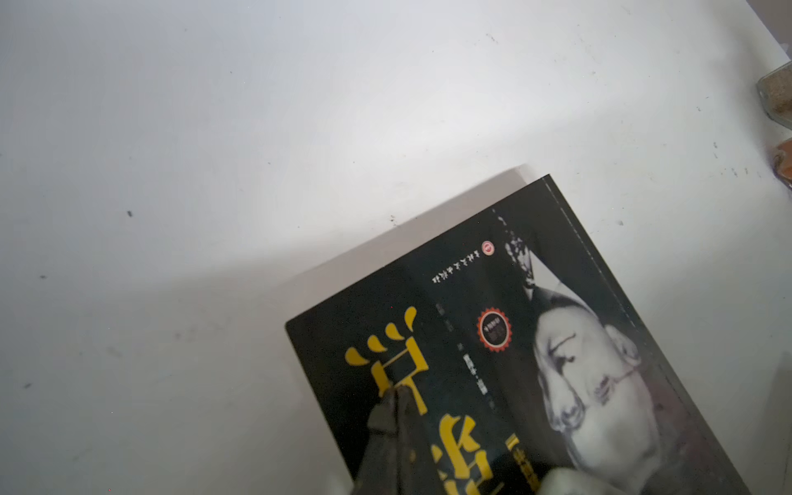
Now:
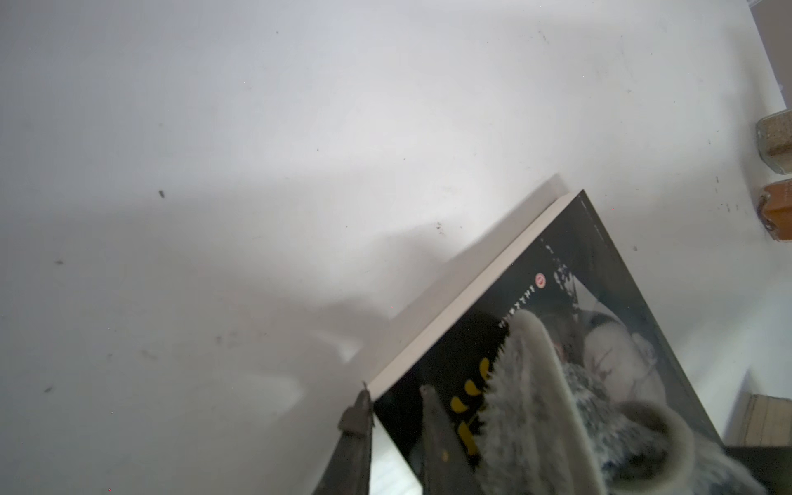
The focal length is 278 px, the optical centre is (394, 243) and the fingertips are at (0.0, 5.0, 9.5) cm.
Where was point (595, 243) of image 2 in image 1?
[560, 226]
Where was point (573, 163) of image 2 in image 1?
[538, 147]
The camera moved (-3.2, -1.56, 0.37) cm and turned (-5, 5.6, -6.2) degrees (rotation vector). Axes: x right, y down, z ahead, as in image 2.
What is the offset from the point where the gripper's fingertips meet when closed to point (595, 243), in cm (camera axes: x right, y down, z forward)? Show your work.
In image 1: (560, 226)
Lens distortion: small
Without the rotation = (560, 226) rotated by (5, -5.6, 6.2) degrees = (528, 219)
Parallax in x = 528 − 595 = -67 px
Pixels from centre = 528 − 394 = 134 px
Depth = (focal length × move right − pixels from centre × move ahead) / parallax = (278 × (-3.2) − 134 × 0.37) / (-67) = (-889.6 − 49.58) / (-67) = -939.18 / (-67) = 14.0 cm
Right of the camera = (x − centre x) × depth / focal length = (595 − 394) × 14.0 / 278 = 10.1 cm
Down from the camera = (y − centre y) × depth / focal length = (243 − 243) × 14.0 / 278 = 0.0 cm
From the fingertips = (right, down, depth) − fingertips = (10.1, 0.0, 14.0) − (0.0, 5.0, 9.5) = (10.1, -5.0, 4.5) cm
Between the fingers? no
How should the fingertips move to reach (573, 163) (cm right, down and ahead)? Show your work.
In image 1: (538, 147)
Lens distortion: small
Without the rotation = (538, 147) rotated by (5, -5.6, 6.2) degrees = (519, 139)
Parallax in x = 519 − 573 = -54 px
Pixels from centre = 519 − 394 = 125 px
Depth = (focal length × move right − pixels from centre × move ahead) / parallax = (278 × (-3.2) − 125 × 0.37) / (-54) = (-889.6 − 46.25) / (-54) = -935.85 / (-54) = 17.3 cm
Right of the camera ≈ 11.2 cm
Down from the camera ≈ -4.7 cm
From the fingertips = (right, down, depth) − fingertips = (11.2, -4.7, 17.3) − (0.0, 5.0, 9.5) = (11.2, -9.7, 7.8) cm
Between the fingers? no
